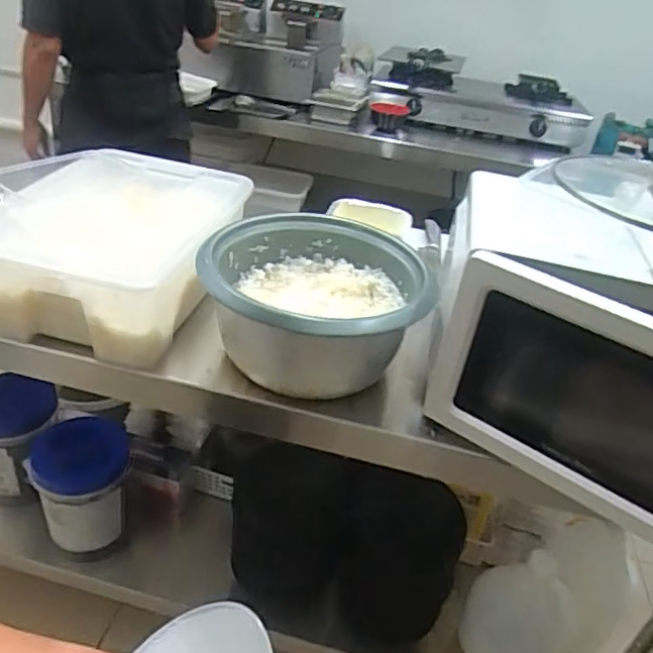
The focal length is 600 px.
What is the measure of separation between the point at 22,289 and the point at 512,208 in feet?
2.185

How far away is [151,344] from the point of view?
74.4cm

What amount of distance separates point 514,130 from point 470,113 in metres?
0.138

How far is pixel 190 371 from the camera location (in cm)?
77.6

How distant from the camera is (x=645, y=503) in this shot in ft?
2.108

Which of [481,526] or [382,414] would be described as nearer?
[382,414]

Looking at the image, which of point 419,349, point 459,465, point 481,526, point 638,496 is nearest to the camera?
point 638,496

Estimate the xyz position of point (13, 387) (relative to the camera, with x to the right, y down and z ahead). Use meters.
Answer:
(-0.610, 0.117, 1.160)

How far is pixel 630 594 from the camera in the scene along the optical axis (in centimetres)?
103.1

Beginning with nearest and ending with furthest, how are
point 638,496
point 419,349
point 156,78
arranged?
point 638,496
point 419,349
point 156,78

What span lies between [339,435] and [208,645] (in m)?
0.415

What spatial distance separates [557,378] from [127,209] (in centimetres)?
60.9

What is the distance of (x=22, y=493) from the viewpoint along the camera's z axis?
1183mm

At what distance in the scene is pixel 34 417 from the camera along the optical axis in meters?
1.140

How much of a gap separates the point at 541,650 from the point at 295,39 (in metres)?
1.840

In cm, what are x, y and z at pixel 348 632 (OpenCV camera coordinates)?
(3.7, 52.0, 104.5)

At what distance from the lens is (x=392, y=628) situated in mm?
1023

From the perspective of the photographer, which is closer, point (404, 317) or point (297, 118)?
point (404, 317)

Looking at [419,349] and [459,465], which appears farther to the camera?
[419,349]

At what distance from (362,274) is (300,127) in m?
1.051

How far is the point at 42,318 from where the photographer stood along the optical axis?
0.754 metres

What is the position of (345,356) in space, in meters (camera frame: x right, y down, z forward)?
(0.023, 0.035, 0.712)

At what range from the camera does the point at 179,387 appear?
0.759m
